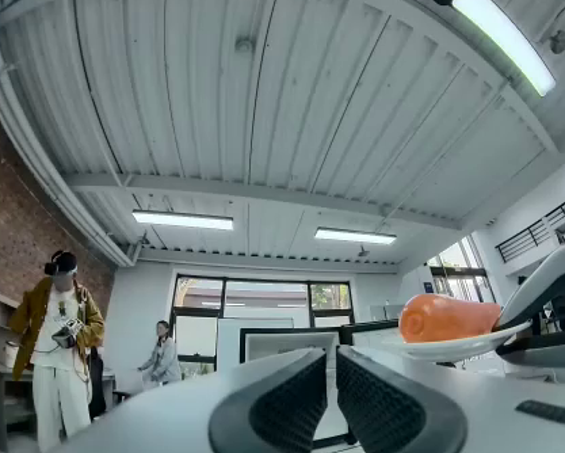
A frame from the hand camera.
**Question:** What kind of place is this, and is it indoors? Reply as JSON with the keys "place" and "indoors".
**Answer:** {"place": "large workspace with desks", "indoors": true}

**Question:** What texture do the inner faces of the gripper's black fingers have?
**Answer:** They have a fine, raised grid-like texture.

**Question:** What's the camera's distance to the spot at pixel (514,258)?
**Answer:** The depth is 4.24 m.

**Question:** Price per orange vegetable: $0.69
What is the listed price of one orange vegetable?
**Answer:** The listed price is $0.69 each.

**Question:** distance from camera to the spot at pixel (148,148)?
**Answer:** 1.90 m from the camera.

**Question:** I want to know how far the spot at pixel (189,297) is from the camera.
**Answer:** That's 3.58 m.

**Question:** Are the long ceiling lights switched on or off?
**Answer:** Switched on

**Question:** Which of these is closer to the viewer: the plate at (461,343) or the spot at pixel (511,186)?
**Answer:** I'd say the plate at (461,343).

